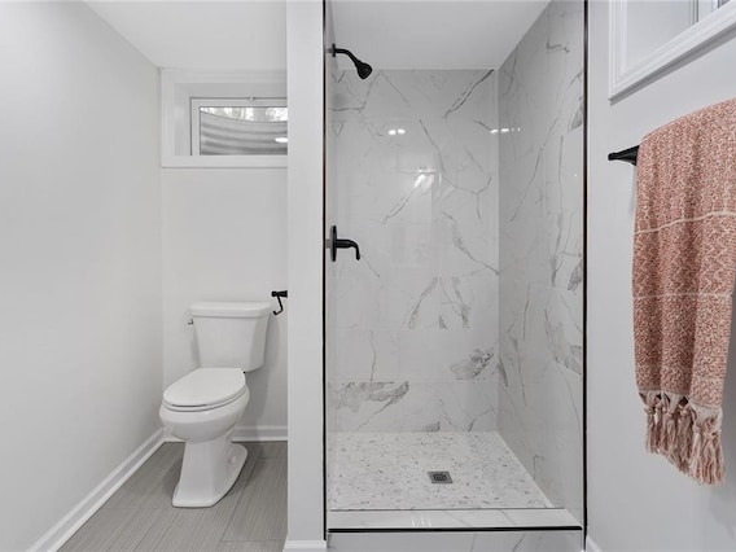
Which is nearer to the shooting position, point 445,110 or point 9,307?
point 9,307

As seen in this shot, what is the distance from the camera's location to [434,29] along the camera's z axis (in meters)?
2.12

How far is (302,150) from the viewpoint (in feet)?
5.36

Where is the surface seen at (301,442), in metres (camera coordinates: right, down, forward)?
(-0.25, 0.62, 1.64)

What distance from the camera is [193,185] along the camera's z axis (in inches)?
104

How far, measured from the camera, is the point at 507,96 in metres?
2.47

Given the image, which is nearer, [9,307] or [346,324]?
[9,307]

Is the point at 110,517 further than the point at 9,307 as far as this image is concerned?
Yes

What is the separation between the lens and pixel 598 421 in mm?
1587

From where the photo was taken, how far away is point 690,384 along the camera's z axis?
1034 millimetres

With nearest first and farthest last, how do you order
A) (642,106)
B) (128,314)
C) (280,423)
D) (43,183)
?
(642,106) → (43,183) → (128,314) → (280,423)

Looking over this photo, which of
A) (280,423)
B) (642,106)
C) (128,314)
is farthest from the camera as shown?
(280,423)

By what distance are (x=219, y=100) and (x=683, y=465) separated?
290cm

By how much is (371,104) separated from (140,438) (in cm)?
228

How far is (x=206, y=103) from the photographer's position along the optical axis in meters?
2.82

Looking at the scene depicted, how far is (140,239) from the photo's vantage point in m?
2.40

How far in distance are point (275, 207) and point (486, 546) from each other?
1984mm

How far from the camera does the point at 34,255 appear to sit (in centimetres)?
162

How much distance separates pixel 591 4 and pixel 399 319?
1715mm

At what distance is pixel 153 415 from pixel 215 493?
80 cm

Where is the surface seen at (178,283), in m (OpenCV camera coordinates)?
(-1.15, 0.04, 2.65)

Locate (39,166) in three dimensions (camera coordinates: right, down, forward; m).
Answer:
(-1.25, -0.42, 1.66)

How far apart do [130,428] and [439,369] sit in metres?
1.72
